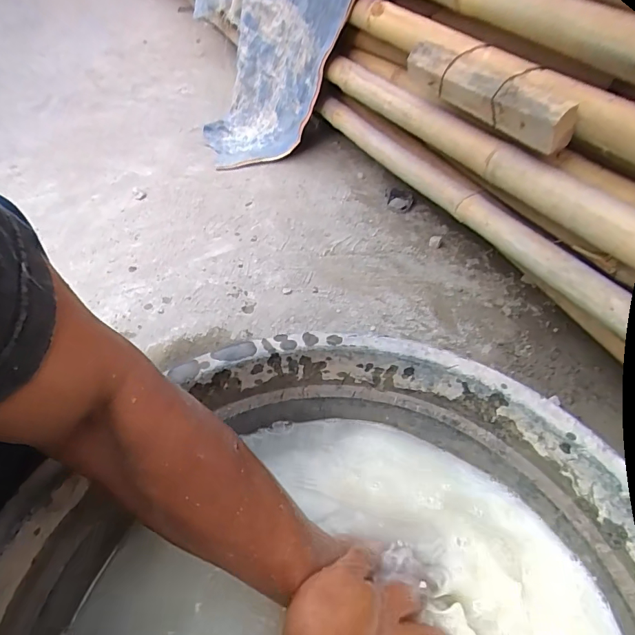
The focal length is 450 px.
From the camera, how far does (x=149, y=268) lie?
0.90 metres

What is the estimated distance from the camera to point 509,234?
682 millimetres

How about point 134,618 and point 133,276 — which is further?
point 133,276

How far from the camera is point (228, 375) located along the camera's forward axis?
1.442ft

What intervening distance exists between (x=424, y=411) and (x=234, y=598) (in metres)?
0.24

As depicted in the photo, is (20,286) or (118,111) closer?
(20,286)

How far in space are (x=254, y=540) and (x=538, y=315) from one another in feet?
2.24

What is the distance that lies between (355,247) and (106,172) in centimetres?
75.0

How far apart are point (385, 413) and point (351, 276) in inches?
17.09

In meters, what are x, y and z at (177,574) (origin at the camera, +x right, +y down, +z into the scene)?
(-0.121, 0.223, 0.387)

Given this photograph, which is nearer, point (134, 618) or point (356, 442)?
point (134, 618)

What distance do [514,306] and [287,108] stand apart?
2.500 ft

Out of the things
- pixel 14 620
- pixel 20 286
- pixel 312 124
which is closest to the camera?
pixel 20 286

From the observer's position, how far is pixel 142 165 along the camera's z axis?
122.2cm

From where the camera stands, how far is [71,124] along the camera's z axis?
1429 mm

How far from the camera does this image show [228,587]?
378 mm

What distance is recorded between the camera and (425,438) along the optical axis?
0.48 metres

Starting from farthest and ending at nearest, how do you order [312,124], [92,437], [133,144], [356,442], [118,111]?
[118,111]
[133,144]
[312,124]
[356,442]
[92,437]

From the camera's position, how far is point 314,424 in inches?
19.60

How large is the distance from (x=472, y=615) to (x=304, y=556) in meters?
0.17

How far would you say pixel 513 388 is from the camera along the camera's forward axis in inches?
16.15

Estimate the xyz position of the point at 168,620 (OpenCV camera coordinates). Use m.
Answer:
(-0.123, 0.251, 0.369)

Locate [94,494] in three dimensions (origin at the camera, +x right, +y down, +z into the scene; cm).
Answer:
(-19.5, 15.4, 39.0)
